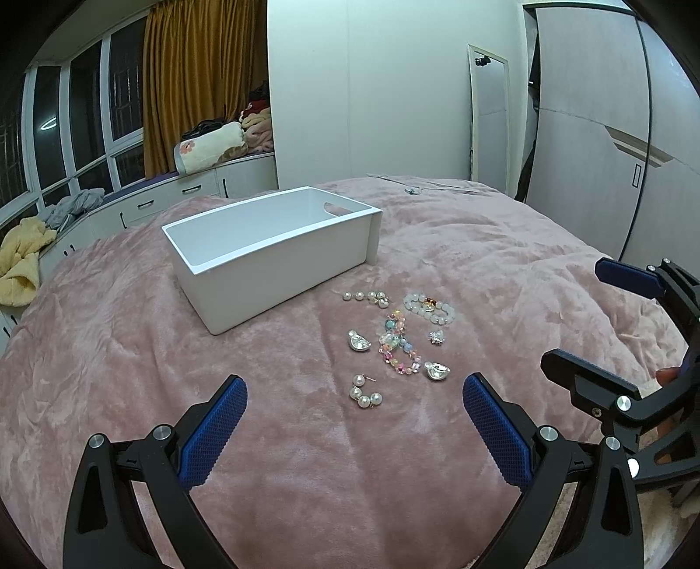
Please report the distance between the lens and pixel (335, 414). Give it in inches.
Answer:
9.3 in
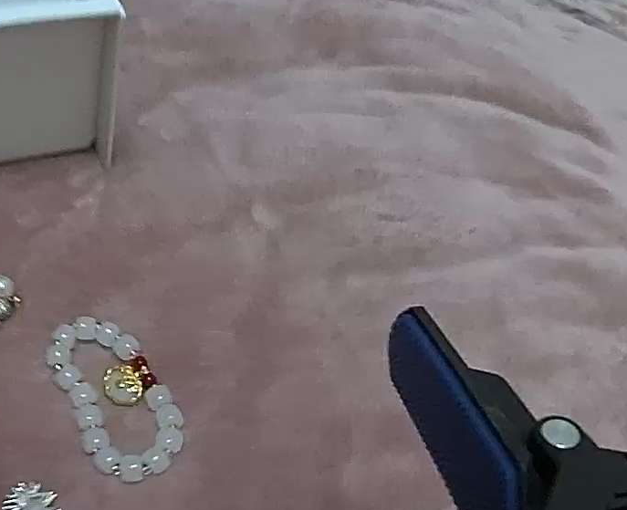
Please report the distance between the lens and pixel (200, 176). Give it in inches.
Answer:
11.4 in
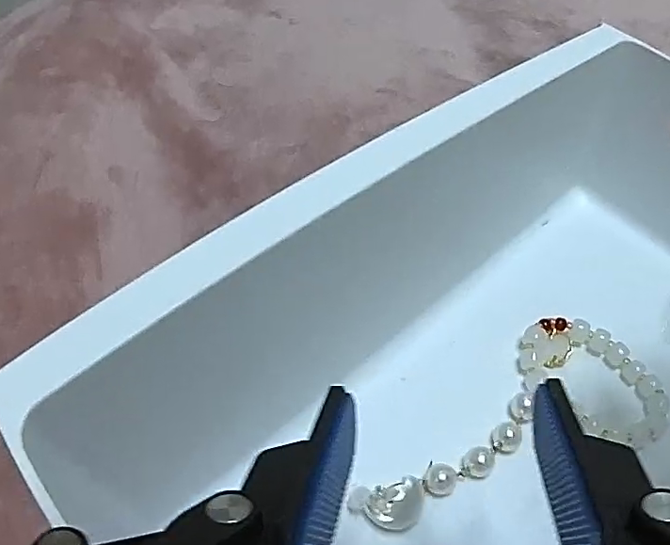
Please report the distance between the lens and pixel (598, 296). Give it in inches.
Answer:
10.1 in
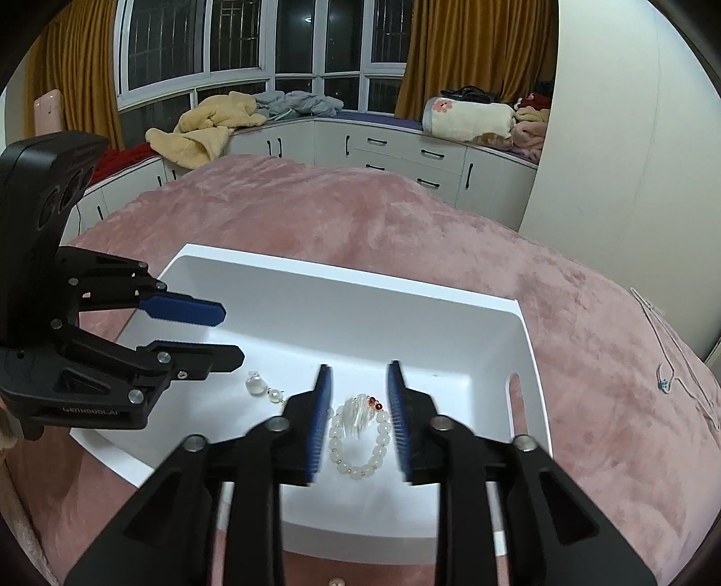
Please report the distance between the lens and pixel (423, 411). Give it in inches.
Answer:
3.5 in
